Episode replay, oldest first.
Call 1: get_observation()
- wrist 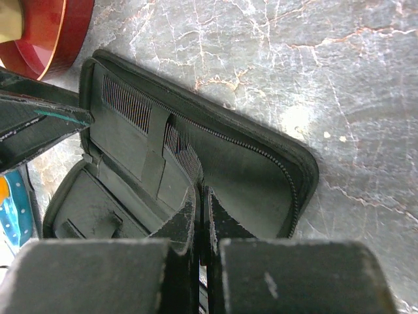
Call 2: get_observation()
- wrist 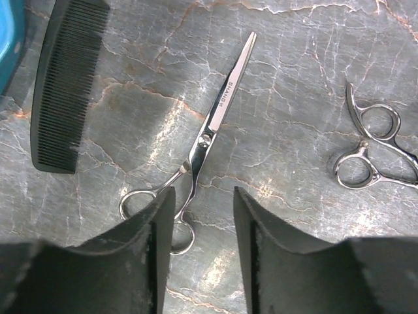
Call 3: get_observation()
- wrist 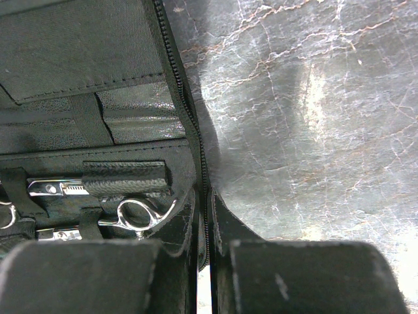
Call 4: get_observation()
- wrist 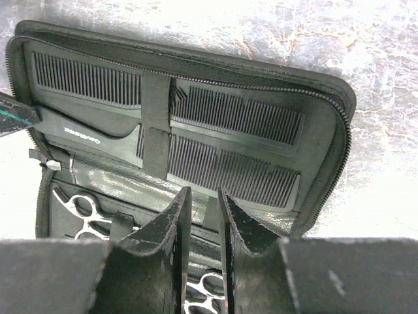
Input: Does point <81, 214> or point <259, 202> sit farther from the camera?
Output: Point <81, 214>, I'd say.
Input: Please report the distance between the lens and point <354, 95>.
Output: I'd estimate 0.143m.
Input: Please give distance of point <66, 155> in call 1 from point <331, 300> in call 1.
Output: Approximately 0.355m.
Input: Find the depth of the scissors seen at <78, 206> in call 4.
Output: I'd say 0.220m.
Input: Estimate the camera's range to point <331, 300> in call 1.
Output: Point <331, 300> in call 1 sits about 0.030m away.
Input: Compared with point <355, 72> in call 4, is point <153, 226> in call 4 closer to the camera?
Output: Yep.
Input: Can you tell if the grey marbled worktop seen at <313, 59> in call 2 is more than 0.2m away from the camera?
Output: Nope.
